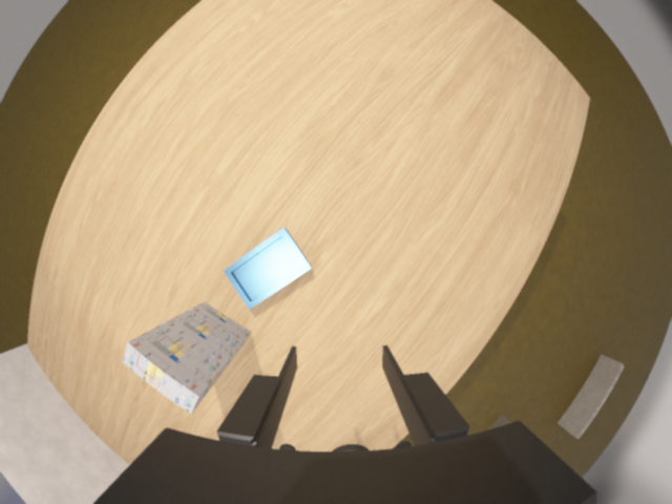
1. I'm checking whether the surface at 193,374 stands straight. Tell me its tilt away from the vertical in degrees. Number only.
0
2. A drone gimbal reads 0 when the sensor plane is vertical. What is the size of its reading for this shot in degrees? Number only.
87
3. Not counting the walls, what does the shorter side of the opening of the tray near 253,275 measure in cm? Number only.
5.4
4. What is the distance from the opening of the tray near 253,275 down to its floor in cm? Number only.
1.1
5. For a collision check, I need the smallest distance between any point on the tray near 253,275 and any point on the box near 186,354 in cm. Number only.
3.9
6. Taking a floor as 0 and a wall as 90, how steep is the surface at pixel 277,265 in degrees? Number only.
0
